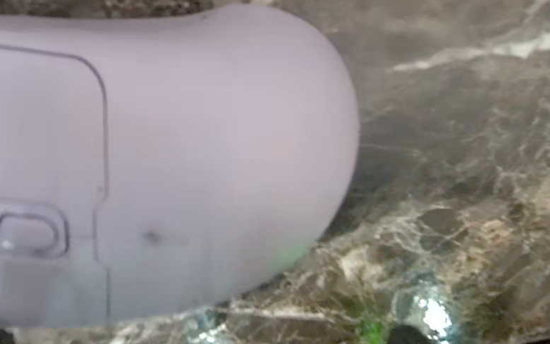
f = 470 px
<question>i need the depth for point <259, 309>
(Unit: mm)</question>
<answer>149 millimetres</answer>
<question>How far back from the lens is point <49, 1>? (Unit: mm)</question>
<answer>90 millimetres</answer>
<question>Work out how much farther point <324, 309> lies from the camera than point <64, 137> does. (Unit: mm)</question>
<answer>84 millimetres</answer>
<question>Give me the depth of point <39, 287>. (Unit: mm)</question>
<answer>83 millimetres</answer>
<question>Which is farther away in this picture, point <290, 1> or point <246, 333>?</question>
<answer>Point <246, 333></answer>
